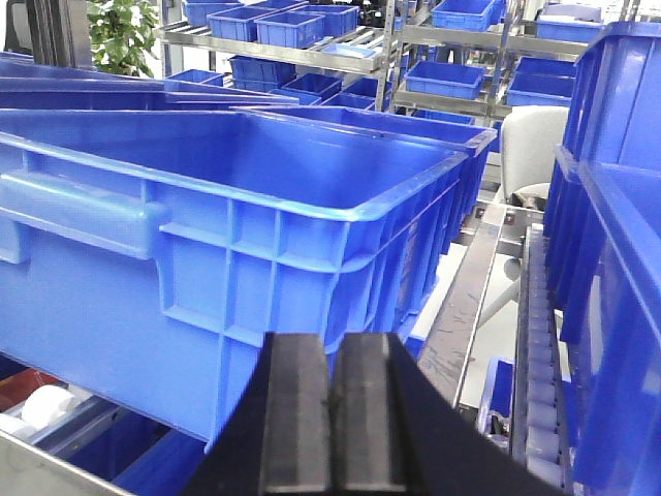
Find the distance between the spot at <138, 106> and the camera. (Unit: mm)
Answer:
690
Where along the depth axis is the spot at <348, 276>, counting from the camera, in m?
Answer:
0.266
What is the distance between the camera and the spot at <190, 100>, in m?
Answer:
0.778
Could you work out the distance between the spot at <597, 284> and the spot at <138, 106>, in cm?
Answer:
58.7
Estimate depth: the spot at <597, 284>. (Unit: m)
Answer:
0.391
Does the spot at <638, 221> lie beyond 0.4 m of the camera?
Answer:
no
